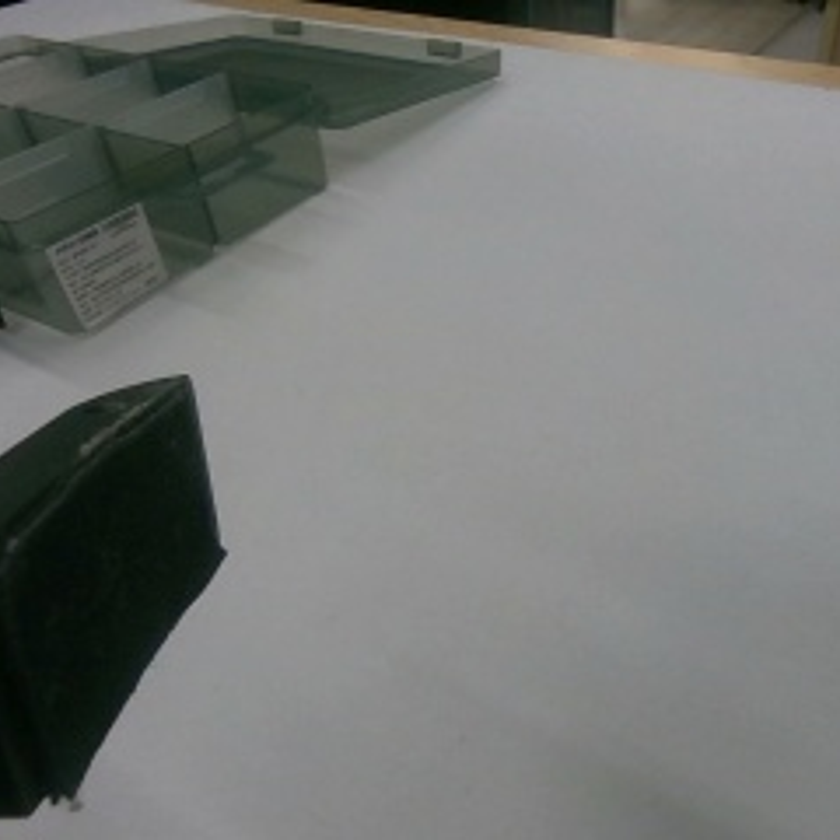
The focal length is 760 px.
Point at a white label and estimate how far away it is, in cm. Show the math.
Pixel: (106, 257)
Opposite edges: (67, 289), (154, 245)
Size in pixels = sqrt((154 - 67)^2 + (289 - 245)^2) = 97 px
Physical size ≈ 3.1 cm
Distance = focal length * physical size / size in pixels = 760 * 3.1 / 97 = 24.3 cm
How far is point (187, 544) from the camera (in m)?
0.084
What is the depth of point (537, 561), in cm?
17.4
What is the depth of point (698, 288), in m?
0.254
